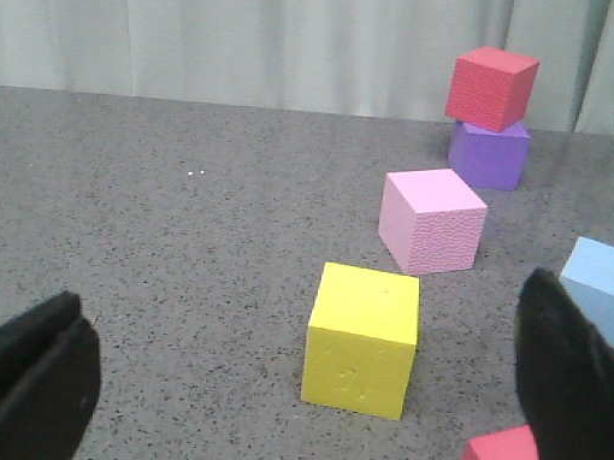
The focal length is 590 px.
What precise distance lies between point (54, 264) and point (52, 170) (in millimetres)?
154

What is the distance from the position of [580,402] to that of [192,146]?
585mm

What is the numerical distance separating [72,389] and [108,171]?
520mm

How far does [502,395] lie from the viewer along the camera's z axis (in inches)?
14.73

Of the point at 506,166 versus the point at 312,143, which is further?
the point at 312,143

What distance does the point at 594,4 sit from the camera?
0.654 meters

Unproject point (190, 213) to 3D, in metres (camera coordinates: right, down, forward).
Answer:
(-0.103, -0.014, 0.525)

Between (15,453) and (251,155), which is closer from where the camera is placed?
(15,453)

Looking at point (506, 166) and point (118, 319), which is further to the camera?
point (506, 166)

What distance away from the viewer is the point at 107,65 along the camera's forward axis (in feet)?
2.365

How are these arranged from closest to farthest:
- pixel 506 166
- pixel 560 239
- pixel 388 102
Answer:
1. pixel 560 239
2. pixel 506 166
3. pixel 388 102

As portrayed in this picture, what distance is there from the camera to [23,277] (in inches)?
17.32

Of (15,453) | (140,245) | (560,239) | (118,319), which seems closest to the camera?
(15,453)

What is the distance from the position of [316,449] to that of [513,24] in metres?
0.533

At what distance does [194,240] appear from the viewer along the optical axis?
0.493 m

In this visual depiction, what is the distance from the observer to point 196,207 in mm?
533

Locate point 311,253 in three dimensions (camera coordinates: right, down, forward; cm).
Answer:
(0.4, 1.9, 48.7)

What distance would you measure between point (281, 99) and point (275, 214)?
0.252m

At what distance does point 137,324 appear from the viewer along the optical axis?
40.6 centimetres

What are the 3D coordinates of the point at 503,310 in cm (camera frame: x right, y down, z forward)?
(14.8, 6.0, 44.3)

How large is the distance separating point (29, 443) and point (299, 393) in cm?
29.7

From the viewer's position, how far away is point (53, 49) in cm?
71.5

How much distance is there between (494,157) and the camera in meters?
0.578
